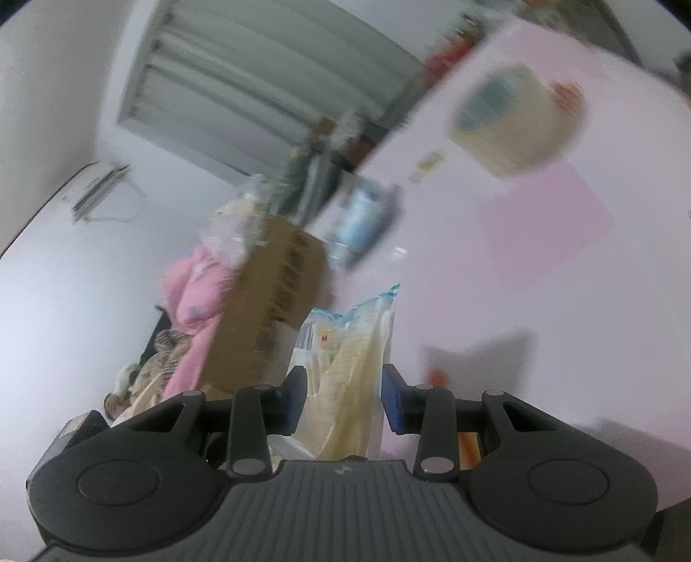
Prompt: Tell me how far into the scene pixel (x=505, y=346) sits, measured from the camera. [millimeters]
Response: Approx. 176 millimeters.

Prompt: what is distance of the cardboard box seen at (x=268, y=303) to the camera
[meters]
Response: Approx. 0.431 meters.

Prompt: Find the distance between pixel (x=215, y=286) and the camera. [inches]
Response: Approx. 35.6 inches.

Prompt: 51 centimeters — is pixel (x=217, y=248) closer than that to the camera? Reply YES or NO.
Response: NO.

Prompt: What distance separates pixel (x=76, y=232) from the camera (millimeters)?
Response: Approx. 2172 millimeters.

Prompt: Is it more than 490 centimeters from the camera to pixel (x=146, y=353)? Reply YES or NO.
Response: NO.

